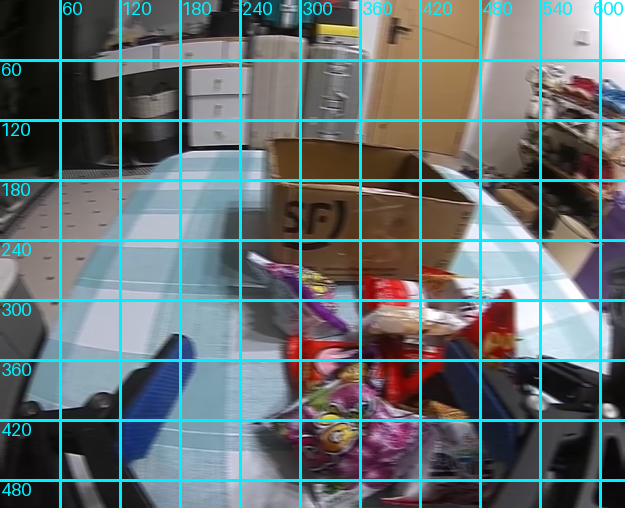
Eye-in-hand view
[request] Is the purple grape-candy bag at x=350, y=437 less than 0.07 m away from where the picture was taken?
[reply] no
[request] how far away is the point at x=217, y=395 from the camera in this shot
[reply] about 0.229 m
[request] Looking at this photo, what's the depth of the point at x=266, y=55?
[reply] about 1.641 m
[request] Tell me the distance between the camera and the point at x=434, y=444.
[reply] about 0.153 m
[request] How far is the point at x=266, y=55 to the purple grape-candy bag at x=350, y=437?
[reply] about 2.079 m
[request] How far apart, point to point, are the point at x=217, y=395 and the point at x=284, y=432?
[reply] about 0.081 m
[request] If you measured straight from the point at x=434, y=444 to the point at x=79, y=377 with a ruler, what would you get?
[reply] about 0.310 m
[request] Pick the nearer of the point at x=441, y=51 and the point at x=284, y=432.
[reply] the point at x=284, y=432
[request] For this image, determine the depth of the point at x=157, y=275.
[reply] about 0.335 m
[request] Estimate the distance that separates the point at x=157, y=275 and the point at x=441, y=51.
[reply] about 3.027 m
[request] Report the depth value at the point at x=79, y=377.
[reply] about 0.205 m
